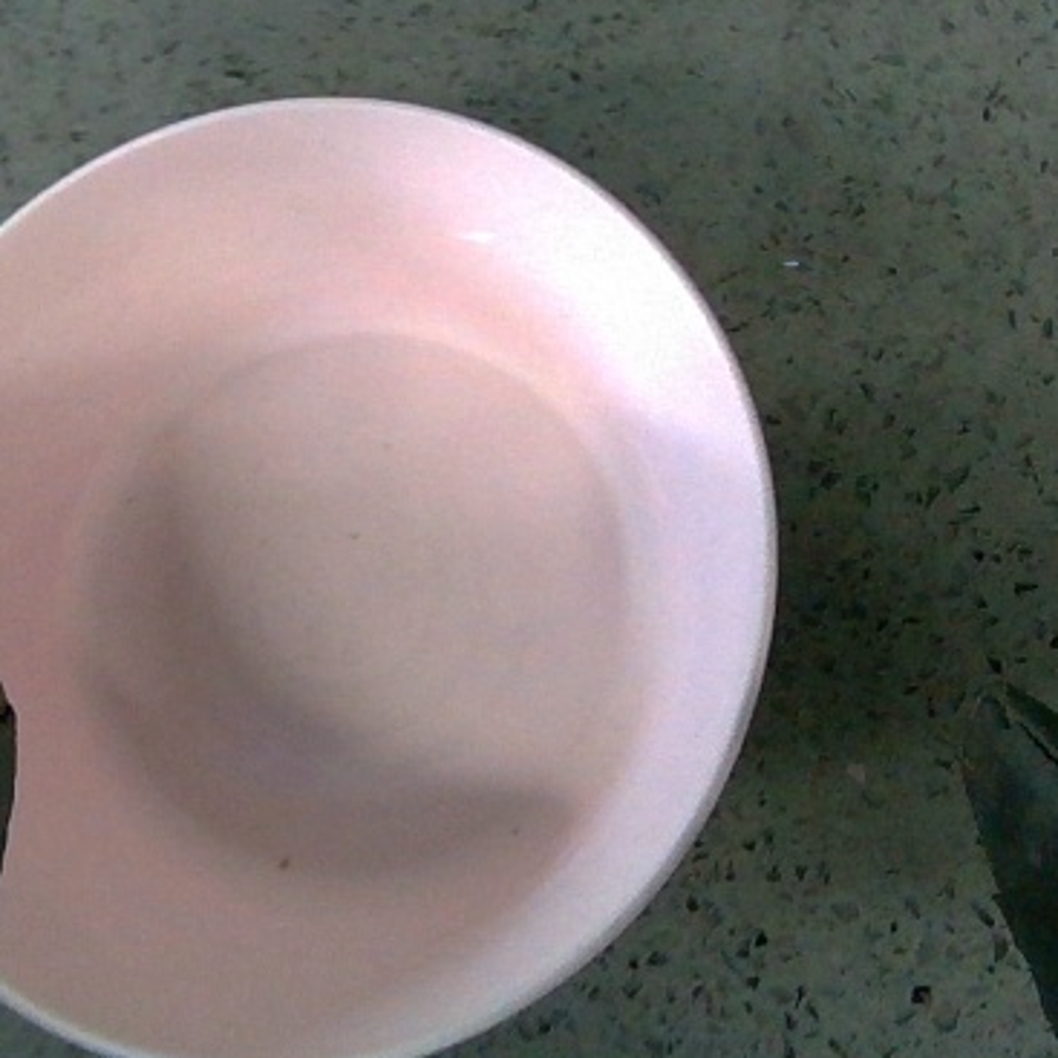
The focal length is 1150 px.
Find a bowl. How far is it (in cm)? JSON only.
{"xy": [312, 589], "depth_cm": 17.5}
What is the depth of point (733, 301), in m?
0.178
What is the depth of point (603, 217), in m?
0.139
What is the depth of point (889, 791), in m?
0.156
